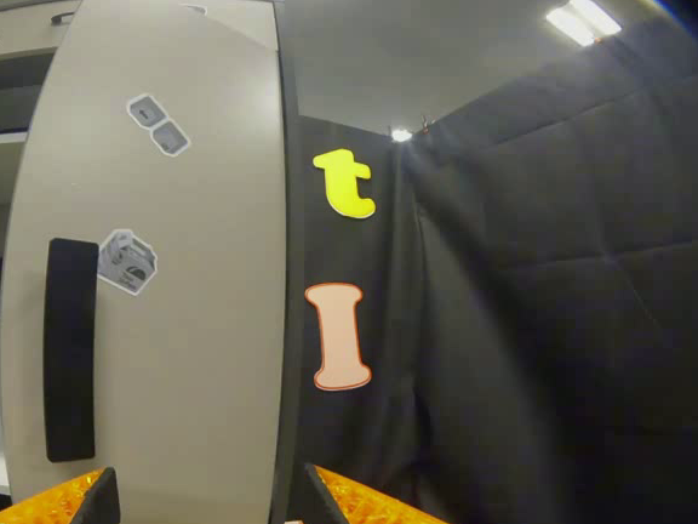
depth to pixel (276, 422)	0.346 metres
pixel (159, 319) z distance from camera	0.295 metres
how much farther pixel (120, 72) is than pixel (137, 467)	0.050 metres
pixel (417, 438) z distance from camera	1.035 metres
closer to viewer pixel (186, 32) vs pixel (367, 40)	Pixel (186, 32)
